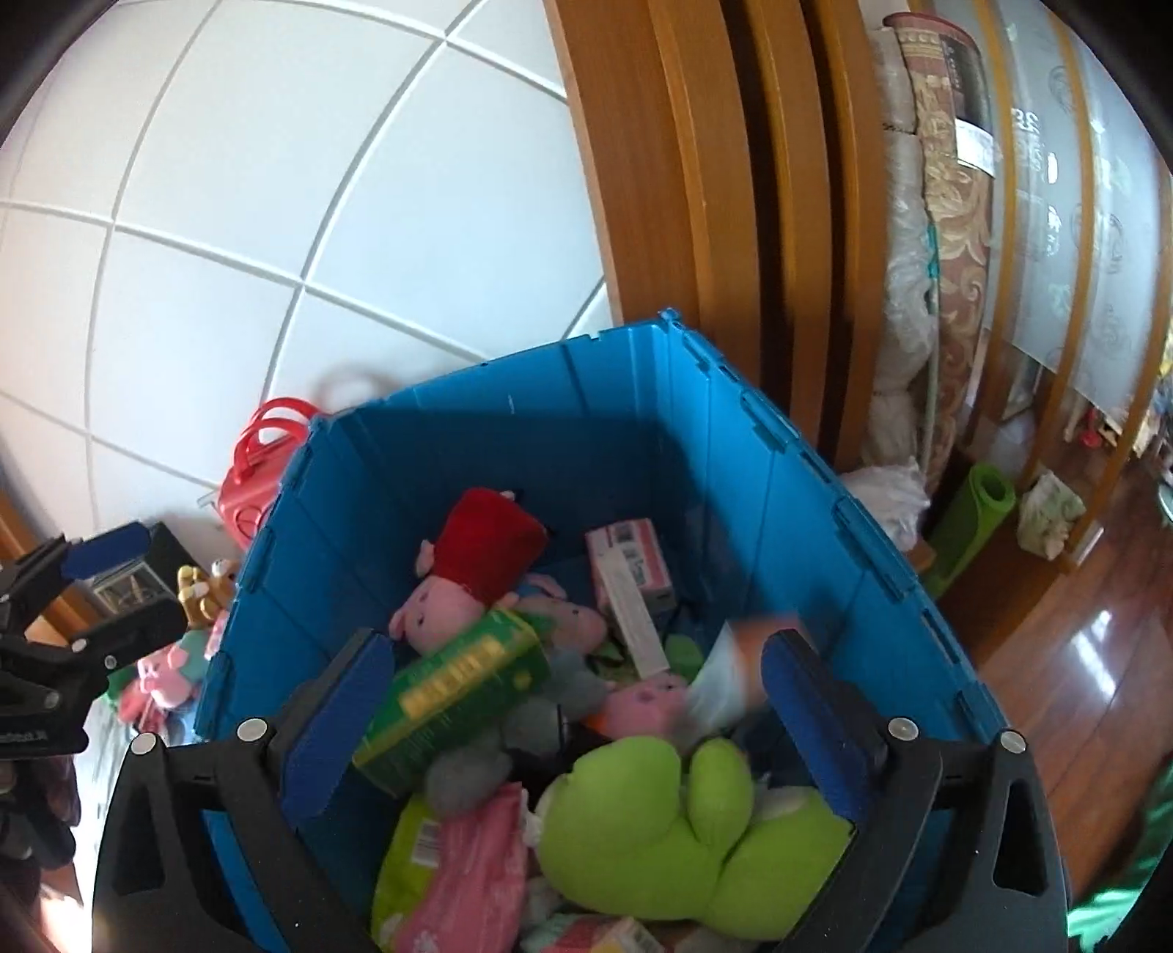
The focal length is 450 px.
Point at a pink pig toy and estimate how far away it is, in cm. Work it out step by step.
Position in the image: (490, 541)
Edges: (419, 551), (517, 600)
Size in pixels = sqrt((517 - 419)**2 + (600 - 551)**2) = 110 px
Physical size ~ 12.4 cm
Distance = focal length * physical size / size in pixels = 450 * 12.4 / 110 = 50.7 cm
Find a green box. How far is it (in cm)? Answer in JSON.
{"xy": [454, 693], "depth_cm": 26.7}
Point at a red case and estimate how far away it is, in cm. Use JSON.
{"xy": [250, 484], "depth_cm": 54.0}
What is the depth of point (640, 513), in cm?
60.5
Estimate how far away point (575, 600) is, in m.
0.562
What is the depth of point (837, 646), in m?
0.225
